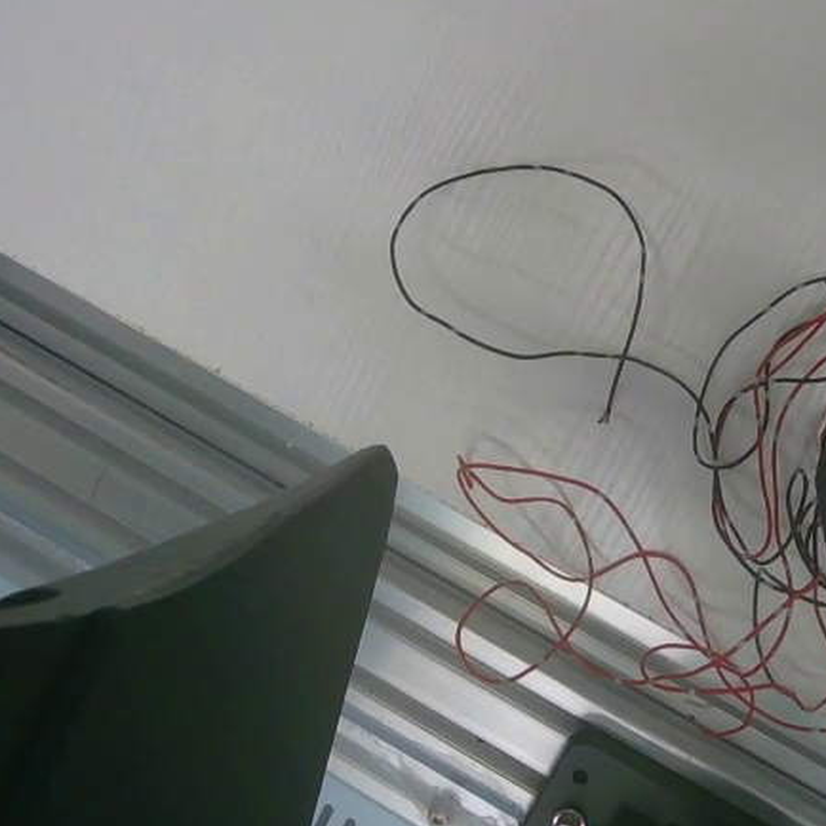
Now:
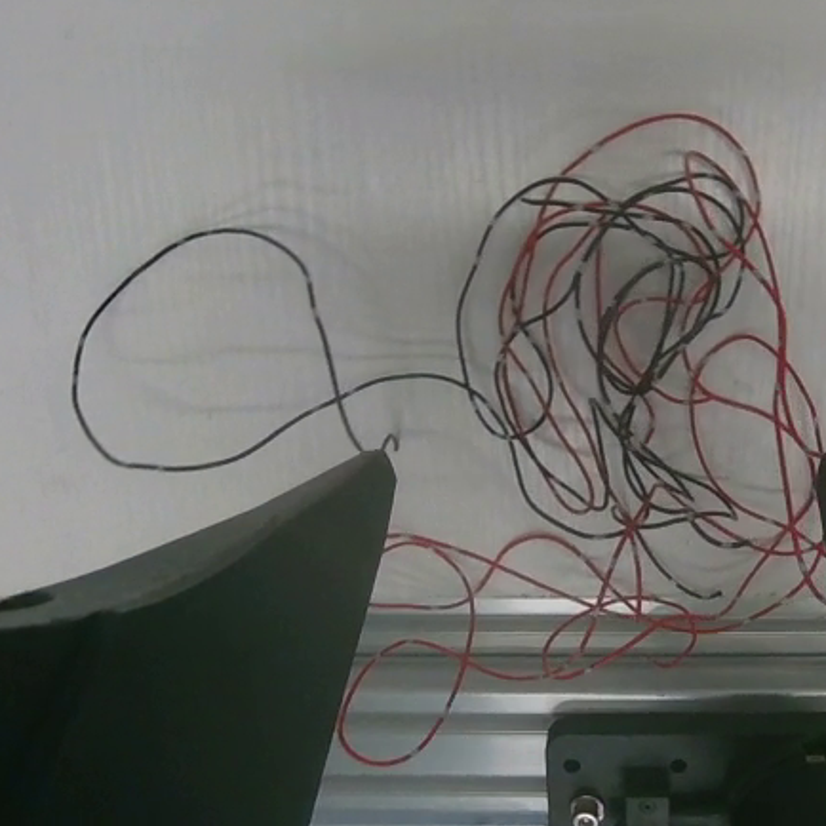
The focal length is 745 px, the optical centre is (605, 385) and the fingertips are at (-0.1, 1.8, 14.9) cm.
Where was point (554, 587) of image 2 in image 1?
[670, 608]
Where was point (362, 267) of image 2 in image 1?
[667, 264]
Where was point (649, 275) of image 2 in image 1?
out of view
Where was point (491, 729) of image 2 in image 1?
[525, 707]
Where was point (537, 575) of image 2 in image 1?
[662, 589]
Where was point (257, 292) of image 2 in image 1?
[572, 238]
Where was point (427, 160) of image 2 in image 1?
[767, 210]
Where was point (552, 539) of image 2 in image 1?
[681, 569]
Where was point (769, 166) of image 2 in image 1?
out of view
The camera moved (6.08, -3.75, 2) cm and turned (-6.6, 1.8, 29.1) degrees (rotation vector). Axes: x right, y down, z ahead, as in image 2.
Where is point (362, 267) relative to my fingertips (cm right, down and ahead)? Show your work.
Same point in image 1: (667, 264)
Lens distortion: small
Corrected for the turn = (667, 264) rotated by (6.6, -1.8, -29.1) degrees = (556, 168)
Shift in x = 556 − 362 = 194 px
Pixels from centre = 556 − 605 = -49 px
Depth = (focal length × move right − pixels from centre × move ahead) / shift = (745 × 6.08 − (-49) × 2) / 194 = (4529.6 − (-98)) / 194 = 4627.6 / 194 = 23.9 cm
Right of the camera = (x − centre x) × depth / focal length = (362 − 605) × 23.9 / 745 = -7.8 cm
Down from the camera = (y − centre y) × depth / focal length = (267 − 385) × 23.9 / 745 = -3.8 cm
From the fingertips = (right, down, depth) − fingertips = (-7.8, -3.8, 23.9) − (-0.1, 1.8, 14.9) = (-7.7, -5.6, 9.0) cm
Between the fingers? no
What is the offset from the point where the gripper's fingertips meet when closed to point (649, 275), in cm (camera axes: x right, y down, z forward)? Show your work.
Same point in image 1: out of view, so can't triangulate
Depth ≈ 23.5 cm
Right of the camera = (x − centre x) × depth / focal length = (649 − 605) × 23.5 / 745 = 1.4 cm
Down from the camera = (y − centre y) × depth / focal length = (275 − 385) × 23.5 / 745 = -3.5 cm
From the fingertips = (right, down, depth) − fingertips = (1.4, -3.5, 23.5) − (-0.1, 1.8, 14.9) = (1.5, -5.3, 8.6) cm
Between the fingers? no
